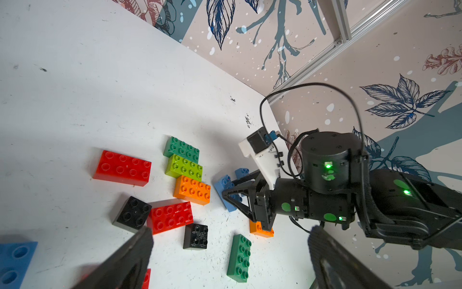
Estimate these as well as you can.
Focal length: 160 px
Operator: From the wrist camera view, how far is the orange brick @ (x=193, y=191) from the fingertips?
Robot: 19.9 cm.
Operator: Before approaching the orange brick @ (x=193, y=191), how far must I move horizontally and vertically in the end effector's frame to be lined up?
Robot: Left by 6.4 cm / down by 11.1 cm.
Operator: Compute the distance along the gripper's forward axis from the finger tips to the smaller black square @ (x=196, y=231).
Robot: 10.3 cm.
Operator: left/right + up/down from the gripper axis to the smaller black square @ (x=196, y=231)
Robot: Left by 5.2 cm / down by 14.1 cm.
